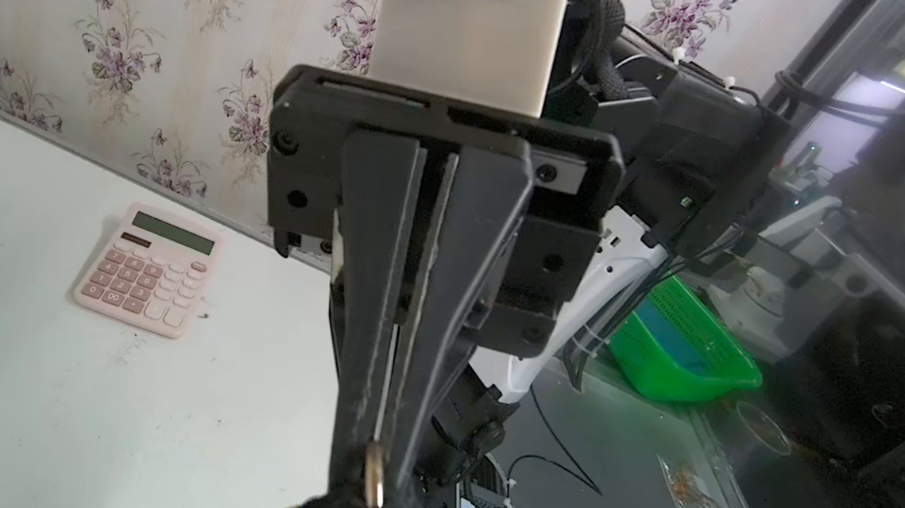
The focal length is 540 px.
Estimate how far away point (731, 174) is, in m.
0.374
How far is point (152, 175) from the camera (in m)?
0.844
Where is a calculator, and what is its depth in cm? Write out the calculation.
Position in the image: (145, 282)
Edges: (102, 250), (205, 289)
Size in the image = √((205 - 102)² + (289 - 250)²) = 110 px
Actual size ≈ 11.9 cm
Depth = focal length · actual size / size in the image = 540 · 11.9 / 110 = 58.4 cm
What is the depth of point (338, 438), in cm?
10.1
